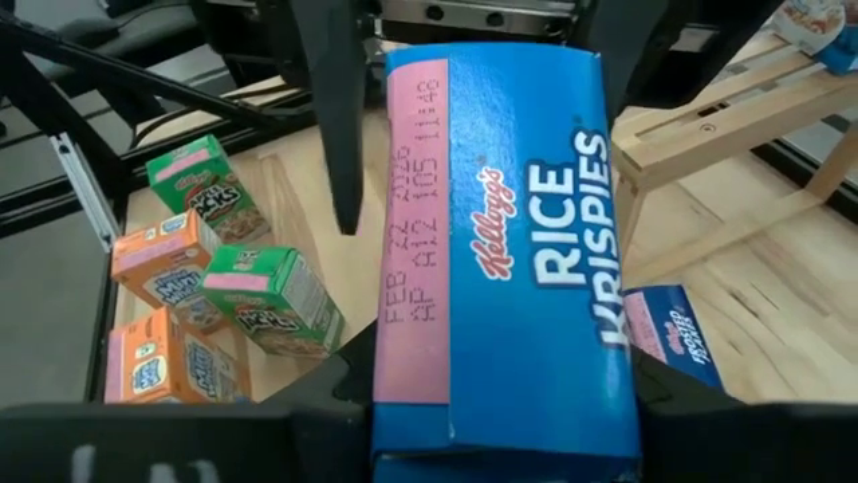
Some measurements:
If someone blew on the small green cereal box near <263, 287> from the side facing away from the middle of the photo, which way would it drift in the image, right or left?
right

When adding a border on one side to centre the small green cereal box near <263, 287>, which side gets the border, right or left?
left

To look directly at the orange box near <168, 364>, should a person facing the camera head-on turn right or left?
right

